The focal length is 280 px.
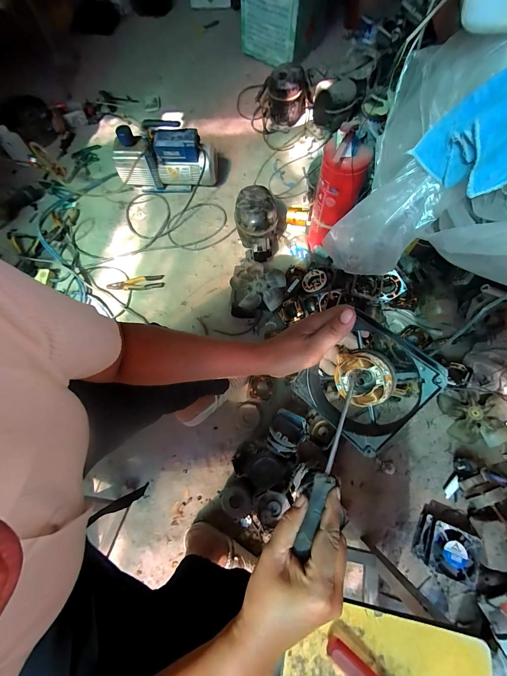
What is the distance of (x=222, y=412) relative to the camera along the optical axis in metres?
0.858

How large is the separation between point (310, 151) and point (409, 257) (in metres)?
0.674

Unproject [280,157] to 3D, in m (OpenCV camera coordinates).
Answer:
(0.118, -0.799, 1.247)

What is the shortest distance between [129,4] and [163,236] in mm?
1563

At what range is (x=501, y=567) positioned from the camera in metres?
0.666

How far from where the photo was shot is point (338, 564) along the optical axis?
25.6cm

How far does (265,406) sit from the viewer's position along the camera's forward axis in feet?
2.813

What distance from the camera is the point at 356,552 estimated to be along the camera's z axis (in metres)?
0.636

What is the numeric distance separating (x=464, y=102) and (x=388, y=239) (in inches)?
6.99

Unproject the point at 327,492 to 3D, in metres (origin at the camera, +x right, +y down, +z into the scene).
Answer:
(0.075, 0.156, 0.286)

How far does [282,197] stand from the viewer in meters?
1.149

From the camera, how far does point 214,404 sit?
0.841 m

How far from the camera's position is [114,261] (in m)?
1.071

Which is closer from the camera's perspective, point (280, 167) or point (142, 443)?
point (142, 443)

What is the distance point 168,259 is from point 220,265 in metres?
0.208

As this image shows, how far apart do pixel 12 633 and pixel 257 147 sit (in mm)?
1496

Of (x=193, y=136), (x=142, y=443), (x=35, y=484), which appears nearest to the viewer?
(x=35, y=484)

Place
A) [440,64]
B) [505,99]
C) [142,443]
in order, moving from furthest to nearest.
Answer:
[142,443] > [440,64] > [505,99]

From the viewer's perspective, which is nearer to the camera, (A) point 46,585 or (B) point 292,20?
(A) point 46,585

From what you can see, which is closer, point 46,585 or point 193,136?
point 46,585

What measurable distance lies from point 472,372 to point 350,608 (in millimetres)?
757

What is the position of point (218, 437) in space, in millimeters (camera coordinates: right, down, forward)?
(-105, 299, 851)

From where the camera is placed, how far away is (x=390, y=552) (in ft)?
2.390
